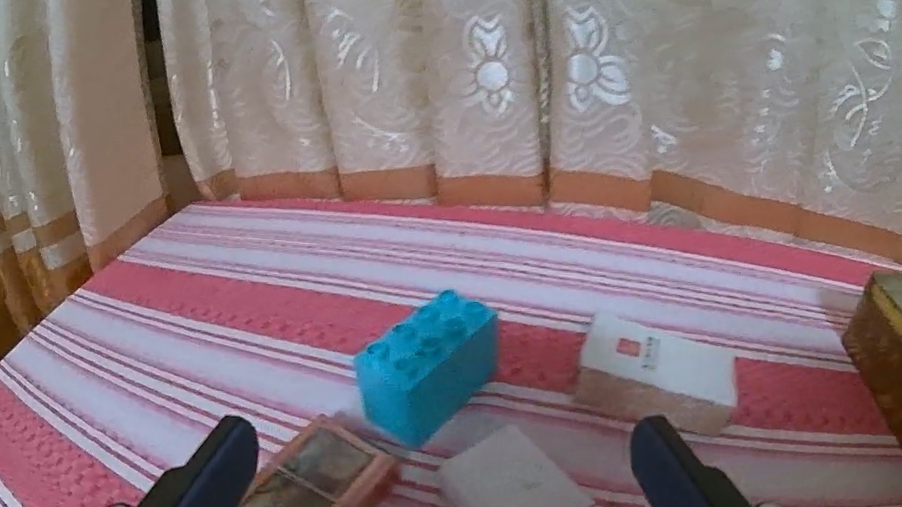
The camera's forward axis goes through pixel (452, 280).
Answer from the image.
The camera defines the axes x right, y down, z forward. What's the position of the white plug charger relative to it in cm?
2.5, 7.1, 14.4
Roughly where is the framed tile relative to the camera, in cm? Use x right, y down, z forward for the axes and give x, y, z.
-5.0, 7.4, 15.2
